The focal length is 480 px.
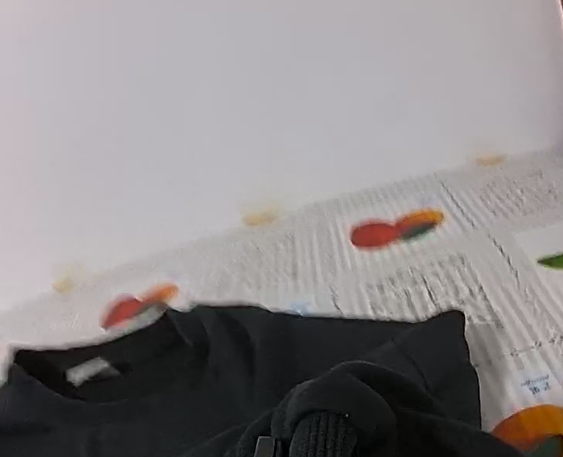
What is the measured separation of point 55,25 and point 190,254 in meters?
0.283

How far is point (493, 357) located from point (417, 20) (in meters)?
0.325

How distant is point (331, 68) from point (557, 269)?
27.3 cm

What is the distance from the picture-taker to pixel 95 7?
0.418 meters

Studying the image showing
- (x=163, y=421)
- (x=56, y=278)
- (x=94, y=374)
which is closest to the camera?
(x=163, y=421)

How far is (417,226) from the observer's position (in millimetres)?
391

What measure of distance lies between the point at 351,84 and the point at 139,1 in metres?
0.223

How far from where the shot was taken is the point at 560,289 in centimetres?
27.1

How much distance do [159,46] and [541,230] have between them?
1.254ft

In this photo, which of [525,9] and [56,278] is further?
[56,278]

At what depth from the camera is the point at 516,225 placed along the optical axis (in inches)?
13.80

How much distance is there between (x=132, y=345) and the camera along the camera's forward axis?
0.333 metres

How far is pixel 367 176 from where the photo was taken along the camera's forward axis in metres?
0.483

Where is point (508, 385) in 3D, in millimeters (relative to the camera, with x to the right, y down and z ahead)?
(121, 79, 225)

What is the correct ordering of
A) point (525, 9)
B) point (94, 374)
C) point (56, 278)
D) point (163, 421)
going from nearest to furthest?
point (163, 421), point (94, 374), point (525, 9), point (56, 278)

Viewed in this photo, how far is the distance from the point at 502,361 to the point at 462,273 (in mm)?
90

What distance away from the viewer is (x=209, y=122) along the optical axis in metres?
0.470

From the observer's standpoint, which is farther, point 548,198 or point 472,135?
point 472,135

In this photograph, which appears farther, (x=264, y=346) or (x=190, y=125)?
(x=190, y=125)

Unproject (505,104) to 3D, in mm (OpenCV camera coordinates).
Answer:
(224, -136, 446)

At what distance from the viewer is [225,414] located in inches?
10.11

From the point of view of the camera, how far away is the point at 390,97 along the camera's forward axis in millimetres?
449

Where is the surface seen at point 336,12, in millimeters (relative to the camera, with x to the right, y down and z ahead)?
(48, -209, 424)
